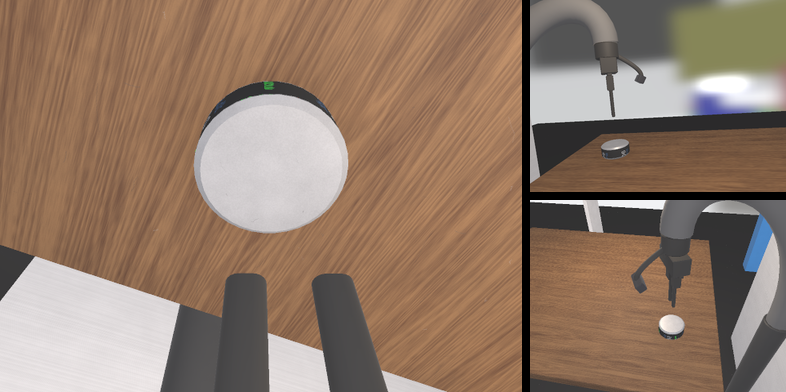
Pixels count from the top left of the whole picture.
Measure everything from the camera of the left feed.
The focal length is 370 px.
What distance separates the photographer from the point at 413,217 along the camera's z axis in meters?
0.26

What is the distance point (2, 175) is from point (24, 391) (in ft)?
1.40

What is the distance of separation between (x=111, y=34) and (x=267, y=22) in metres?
0.08

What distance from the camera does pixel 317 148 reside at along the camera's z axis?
0.635 feet

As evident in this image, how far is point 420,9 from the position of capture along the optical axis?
19.3 cm

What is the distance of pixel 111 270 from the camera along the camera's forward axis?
0.28 meters

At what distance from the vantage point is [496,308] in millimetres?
307

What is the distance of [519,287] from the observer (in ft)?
0.97

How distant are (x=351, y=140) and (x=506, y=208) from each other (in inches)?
4.81

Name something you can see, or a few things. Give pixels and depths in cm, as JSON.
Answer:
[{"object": "can", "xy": [270, 158], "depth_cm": 19.6}]

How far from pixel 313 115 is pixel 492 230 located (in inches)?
6.78

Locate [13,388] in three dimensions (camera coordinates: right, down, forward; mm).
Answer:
(-346, 269, 504)

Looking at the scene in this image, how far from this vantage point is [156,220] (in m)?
0.26

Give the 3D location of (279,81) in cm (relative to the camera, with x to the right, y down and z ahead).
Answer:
(1.0, -6.5, 21.0)

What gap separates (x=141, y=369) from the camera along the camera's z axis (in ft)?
2.00
